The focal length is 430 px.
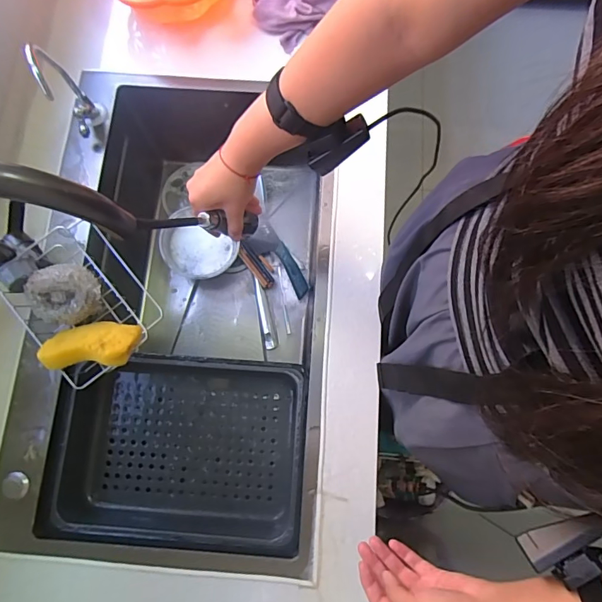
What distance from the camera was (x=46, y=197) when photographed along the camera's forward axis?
33.3 centimetres

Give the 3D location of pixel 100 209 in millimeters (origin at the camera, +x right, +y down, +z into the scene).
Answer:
(-171, -79, 366)

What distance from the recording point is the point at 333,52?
0.34m

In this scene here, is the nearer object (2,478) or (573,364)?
(573,364)

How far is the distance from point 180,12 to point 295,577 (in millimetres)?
873

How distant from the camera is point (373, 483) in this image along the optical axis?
1.902 feet

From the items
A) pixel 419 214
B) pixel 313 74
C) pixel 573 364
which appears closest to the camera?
pixel 573 364

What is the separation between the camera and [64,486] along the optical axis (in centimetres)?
63.3

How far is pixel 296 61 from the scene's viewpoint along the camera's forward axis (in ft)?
1.25

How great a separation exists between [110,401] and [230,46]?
64.3 cm

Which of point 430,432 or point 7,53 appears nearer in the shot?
point 430,432

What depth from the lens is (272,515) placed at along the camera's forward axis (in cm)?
63.6

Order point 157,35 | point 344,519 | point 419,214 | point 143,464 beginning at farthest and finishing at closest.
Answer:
point 157,35
point 143,464
point 344,519
point 419,214

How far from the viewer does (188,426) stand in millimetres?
674

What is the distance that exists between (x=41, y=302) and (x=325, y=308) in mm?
372

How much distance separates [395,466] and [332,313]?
0.61 metres

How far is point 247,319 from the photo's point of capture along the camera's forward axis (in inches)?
33.67

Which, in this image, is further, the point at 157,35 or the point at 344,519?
the point at 157,35

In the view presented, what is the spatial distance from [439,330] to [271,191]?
0.62 meters

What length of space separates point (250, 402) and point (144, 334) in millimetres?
230

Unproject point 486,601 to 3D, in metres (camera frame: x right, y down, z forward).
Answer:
(0.163, 0.263, 0.376)

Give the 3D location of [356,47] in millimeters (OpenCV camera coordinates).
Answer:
(43, -196, 331)

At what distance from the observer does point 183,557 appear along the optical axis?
563mm
